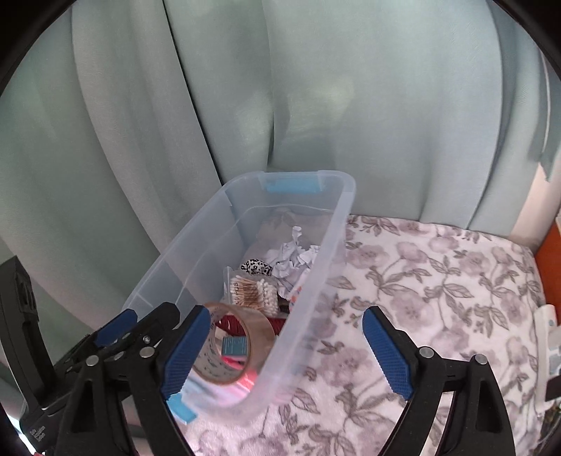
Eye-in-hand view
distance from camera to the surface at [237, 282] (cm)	32
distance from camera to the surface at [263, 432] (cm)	20
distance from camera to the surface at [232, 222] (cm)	34
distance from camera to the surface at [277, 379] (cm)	12
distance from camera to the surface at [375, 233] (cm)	38
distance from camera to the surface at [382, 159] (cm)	28
